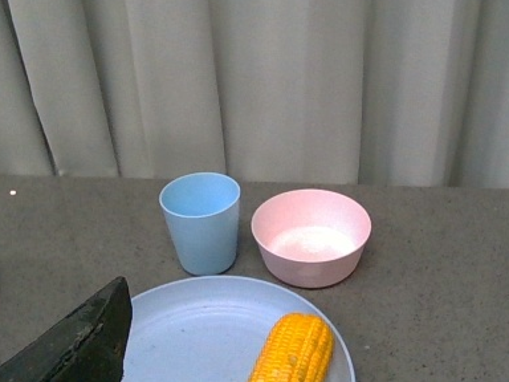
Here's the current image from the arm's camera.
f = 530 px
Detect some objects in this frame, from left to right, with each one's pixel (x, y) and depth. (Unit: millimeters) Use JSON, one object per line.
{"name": "blue cup", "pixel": [200, 210], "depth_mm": 552}
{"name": "pink bowl", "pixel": [309, 238], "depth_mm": 578}

